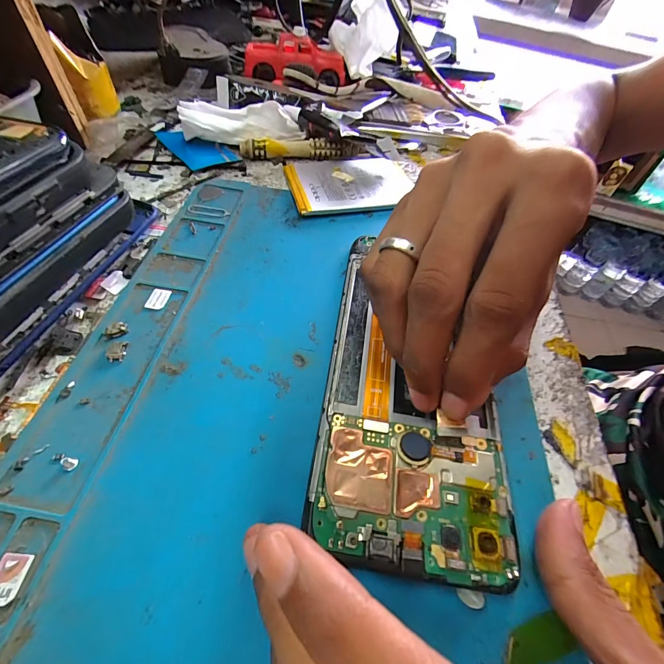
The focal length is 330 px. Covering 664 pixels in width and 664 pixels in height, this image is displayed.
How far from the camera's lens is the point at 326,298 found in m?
0.178

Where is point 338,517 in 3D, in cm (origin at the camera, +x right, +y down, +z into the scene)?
(0.2, 6.2, 11.1)

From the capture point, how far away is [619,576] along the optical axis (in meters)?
0.114

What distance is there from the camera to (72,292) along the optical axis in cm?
15.6

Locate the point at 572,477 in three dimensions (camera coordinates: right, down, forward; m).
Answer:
(0.095, 0.057, 0.132)

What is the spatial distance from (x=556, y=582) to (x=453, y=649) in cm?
3.6

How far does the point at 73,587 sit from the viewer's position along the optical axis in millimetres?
100

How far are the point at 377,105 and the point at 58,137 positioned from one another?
255 millimetres

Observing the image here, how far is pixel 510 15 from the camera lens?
82.4cm

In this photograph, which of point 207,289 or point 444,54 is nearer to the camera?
point 207,289

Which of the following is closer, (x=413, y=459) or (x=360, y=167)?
(x=413, y=459)

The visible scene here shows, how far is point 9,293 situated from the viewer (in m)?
0.119

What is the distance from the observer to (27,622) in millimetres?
95

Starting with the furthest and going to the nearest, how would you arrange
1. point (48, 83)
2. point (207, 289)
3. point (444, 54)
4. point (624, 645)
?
point (444, 54)
point (48, 83)
point (207, 289)
point (624, 645)

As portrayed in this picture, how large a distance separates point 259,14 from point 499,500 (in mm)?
595

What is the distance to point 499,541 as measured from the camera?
11.0 cm

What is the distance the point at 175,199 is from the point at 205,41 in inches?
9.63

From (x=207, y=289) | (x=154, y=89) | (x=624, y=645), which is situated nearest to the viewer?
(x=624, y=645)

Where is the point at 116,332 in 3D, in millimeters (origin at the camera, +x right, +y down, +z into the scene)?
(-97, 0, 150)

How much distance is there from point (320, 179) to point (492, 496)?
0.211 meters

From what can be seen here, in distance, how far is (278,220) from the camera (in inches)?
8.23

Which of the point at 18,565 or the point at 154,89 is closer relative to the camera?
the point at 18,565

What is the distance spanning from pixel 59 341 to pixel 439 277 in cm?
15.9
